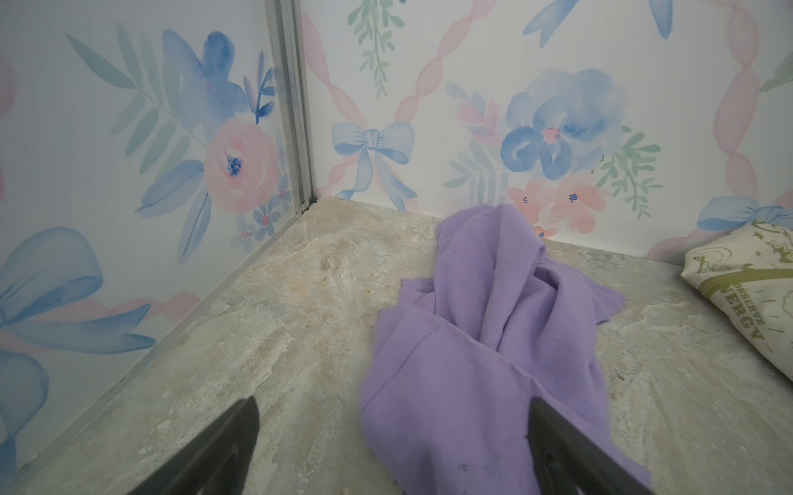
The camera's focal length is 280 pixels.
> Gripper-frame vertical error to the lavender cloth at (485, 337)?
down: 2.5 in
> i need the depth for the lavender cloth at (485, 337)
8.5 in
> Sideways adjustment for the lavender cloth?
right: 3.0 in
